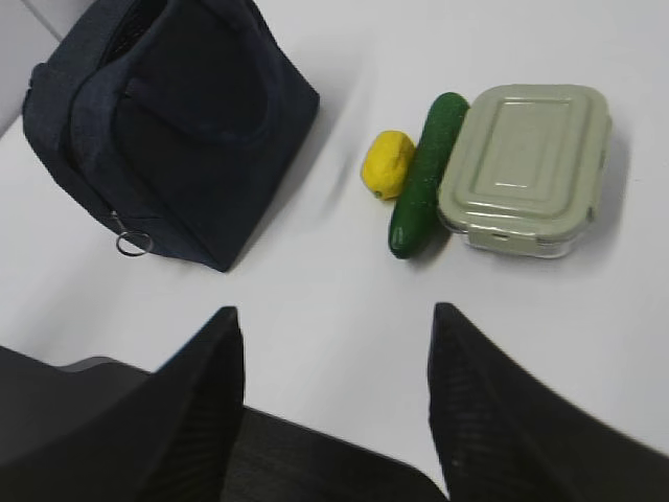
What does the lemon measure across?
Options: 5.6 centimeters | 3.7 centimeters
3.7 centimeters
How much distance separates the camera from the cucumber?
Options: 39.5 centimeters | 83.1 centimeters
39.5 centimeters
What's your best estimate of how long the lemon is?
Options: 6.0 centimeters | 11.6 centimeters
6.0 centimeters
